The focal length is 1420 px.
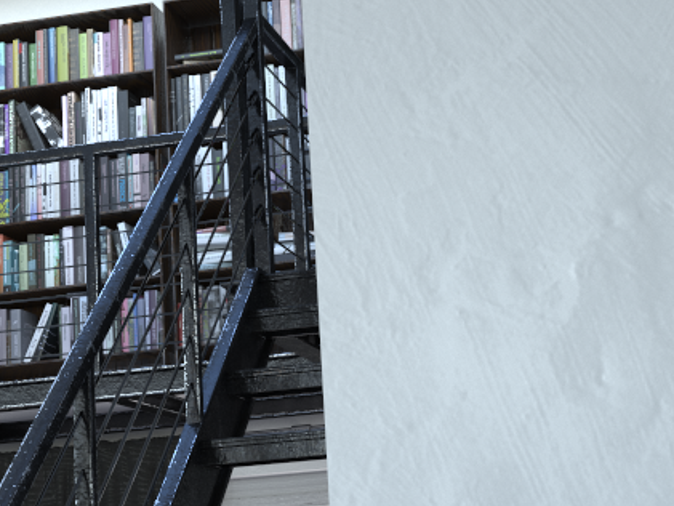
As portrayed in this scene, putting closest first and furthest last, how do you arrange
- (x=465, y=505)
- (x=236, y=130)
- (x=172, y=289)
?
(x=465, y=505) < (x=236, y=130) < (x=172, y=289)

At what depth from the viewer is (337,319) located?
0.93 m

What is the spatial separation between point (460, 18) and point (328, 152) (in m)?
0.13

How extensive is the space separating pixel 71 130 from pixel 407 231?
17.1ft

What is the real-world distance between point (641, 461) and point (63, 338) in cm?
509

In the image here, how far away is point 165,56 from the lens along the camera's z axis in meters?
5.90

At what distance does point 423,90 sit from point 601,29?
0.40 feet

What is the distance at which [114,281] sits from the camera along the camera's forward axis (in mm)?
2762

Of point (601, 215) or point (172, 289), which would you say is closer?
point (601, 215)

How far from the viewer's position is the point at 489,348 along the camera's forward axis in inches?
35.4

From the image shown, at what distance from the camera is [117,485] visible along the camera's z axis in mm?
5772

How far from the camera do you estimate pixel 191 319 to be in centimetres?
313

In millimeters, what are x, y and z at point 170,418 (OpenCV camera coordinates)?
(-673, 675, 5824)

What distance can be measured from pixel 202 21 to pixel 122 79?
448 millimetres

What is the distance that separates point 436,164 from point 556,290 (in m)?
0.12

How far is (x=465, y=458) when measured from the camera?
888mm

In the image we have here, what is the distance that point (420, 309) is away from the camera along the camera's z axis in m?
0.92

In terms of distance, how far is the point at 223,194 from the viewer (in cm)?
574

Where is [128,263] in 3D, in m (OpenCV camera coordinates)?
(-0.40, 0.02, 2.81)

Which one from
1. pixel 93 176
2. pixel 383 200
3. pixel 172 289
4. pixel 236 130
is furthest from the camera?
pixel 172 289

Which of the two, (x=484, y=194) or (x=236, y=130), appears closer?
(x=484, y=194)

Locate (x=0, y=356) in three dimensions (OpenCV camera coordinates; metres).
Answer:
(-1.35, 0.42, 5.84)

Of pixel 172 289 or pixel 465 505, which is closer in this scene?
pixel 465 505
